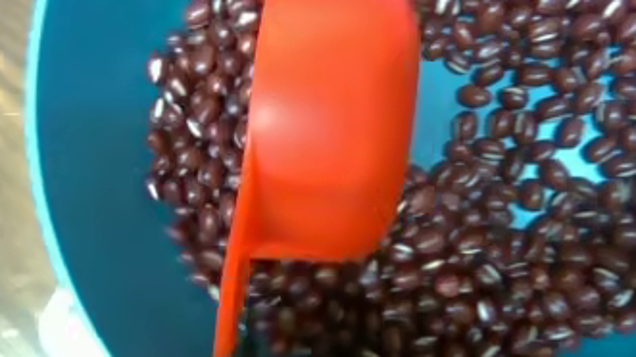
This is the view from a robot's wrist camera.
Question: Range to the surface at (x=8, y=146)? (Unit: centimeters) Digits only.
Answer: 23.1

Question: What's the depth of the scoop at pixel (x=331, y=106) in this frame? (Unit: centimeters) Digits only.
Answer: 11.5

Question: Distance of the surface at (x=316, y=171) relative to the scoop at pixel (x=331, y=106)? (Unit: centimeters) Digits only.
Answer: 1.2

